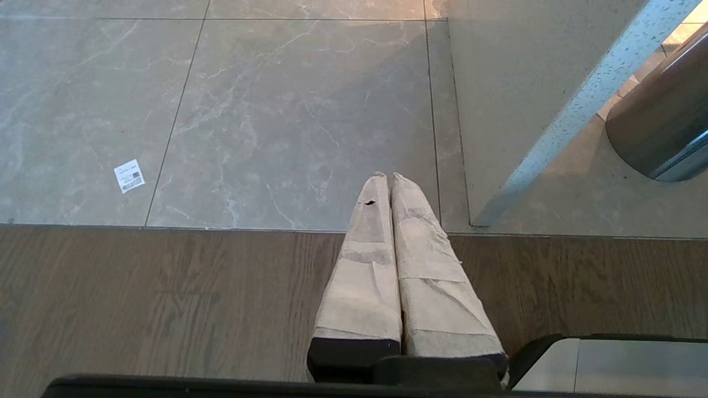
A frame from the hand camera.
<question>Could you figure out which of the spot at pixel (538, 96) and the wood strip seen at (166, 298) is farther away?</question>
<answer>the wood strip seen at (166, 298)</answer>
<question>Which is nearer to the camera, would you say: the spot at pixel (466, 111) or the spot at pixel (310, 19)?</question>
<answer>the spot at pixel (466, 111)</answer>
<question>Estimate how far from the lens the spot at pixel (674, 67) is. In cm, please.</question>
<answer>64.8 cm</answer>
